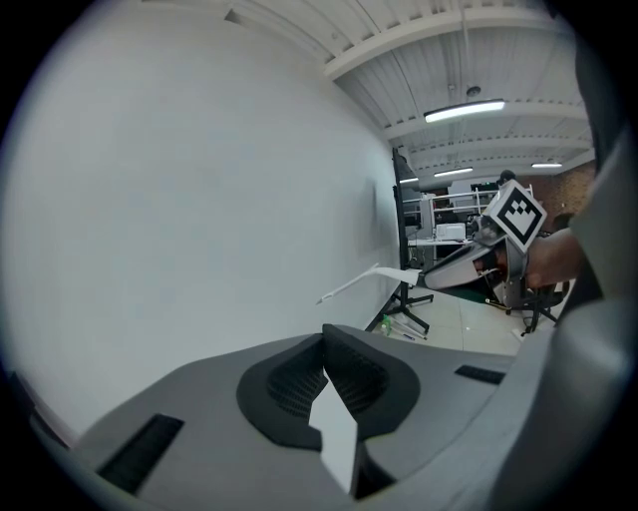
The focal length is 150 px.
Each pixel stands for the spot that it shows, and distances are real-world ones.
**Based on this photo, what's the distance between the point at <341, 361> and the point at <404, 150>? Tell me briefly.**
Approximately 436.9 centimeters.

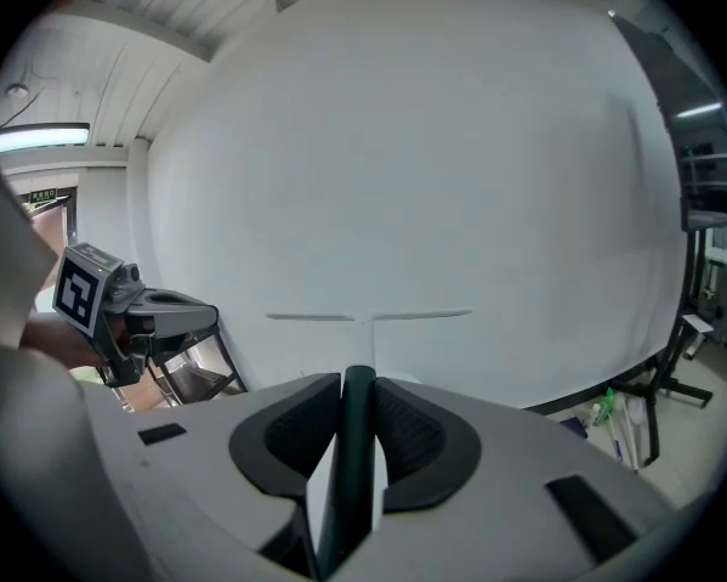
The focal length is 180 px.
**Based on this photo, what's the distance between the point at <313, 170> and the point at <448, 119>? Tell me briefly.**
Approximately 50.6 centimeters.

